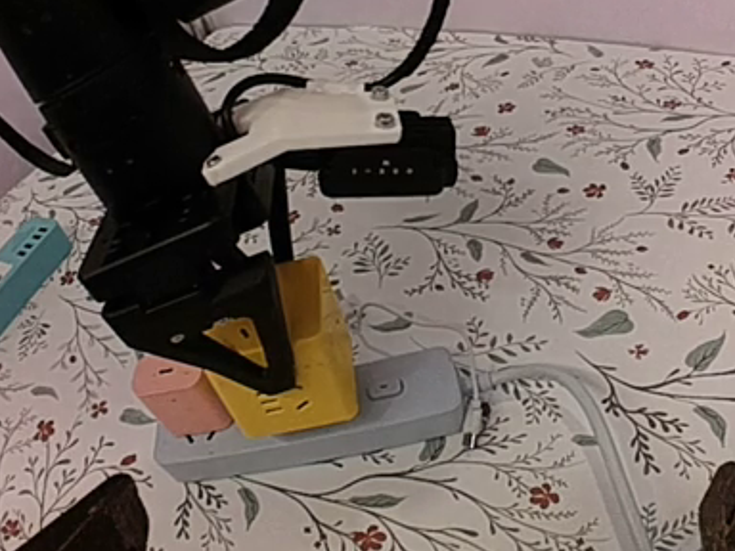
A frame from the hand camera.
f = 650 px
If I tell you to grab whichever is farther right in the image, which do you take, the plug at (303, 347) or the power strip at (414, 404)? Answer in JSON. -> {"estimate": "the power strip"}
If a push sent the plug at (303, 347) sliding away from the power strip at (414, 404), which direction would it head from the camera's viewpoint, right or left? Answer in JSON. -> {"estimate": "left"}
